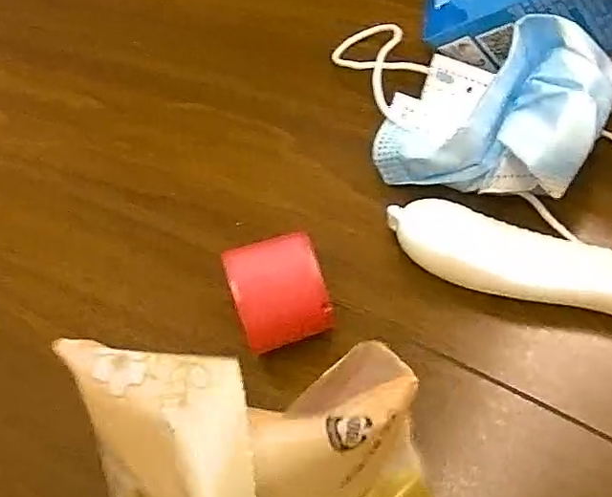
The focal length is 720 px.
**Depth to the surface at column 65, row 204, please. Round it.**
Roughly 0.28 meters from the viewpoint.

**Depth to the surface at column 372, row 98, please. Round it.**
Roughly 0.28 meters from the viewpoint.

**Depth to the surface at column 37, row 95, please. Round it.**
Roughly 0.32 meters from the viewpoint.

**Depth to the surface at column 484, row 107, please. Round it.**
Roughly 0.22 meters from the viewpoint.

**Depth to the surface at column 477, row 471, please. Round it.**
Roughly 0.20 meters from the viewpoint.

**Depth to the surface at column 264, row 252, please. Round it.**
Roughly 0.22 meters from the viewpoint.

